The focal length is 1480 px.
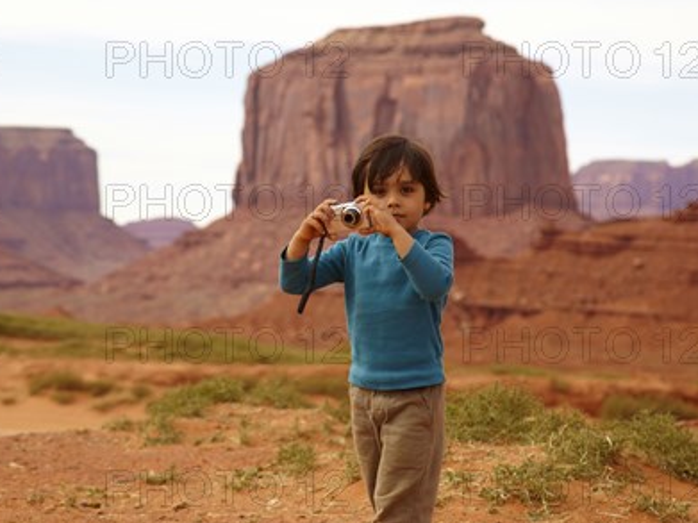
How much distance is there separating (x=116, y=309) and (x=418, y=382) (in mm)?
74746

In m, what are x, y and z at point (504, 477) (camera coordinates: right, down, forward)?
(1.01, 1.41, 9.75)

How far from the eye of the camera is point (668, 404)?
2977 cm

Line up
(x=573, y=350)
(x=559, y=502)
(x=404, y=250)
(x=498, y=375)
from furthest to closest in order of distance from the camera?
(x=573, y=350) > (x=498, y=375) > (x=559, y=502) > (x=404, y=250)

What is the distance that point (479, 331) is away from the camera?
174 ft

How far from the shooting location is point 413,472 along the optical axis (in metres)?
5.76

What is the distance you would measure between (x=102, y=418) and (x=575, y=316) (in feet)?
101

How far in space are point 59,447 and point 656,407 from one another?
56.5ft

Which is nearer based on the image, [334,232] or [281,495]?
[334,232]

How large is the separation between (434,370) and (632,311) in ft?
155

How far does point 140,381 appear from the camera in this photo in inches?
1131

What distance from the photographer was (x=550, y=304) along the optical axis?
54.0m

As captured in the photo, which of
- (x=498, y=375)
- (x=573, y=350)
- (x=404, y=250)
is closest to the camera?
(x=404, y=250)

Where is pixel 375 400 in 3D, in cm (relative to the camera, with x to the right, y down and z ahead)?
(10, 54, 578)

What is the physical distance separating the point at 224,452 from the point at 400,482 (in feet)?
22.5

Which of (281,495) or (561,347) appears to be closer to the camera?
(281,495)

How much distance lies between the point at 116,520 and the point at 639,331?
4232 cm

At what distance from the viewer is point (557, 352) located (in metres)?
49.6

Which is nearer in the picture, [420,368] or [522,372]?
[420,368]

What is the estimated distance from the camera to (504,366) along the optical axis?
129 feet

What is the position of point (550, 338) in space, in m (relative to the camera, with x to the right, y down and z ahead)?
(6.97, 2.65, 51.59)

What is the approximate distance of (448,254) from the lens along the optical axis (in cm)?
582

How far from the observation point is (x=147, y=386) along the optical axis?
91.9 feet
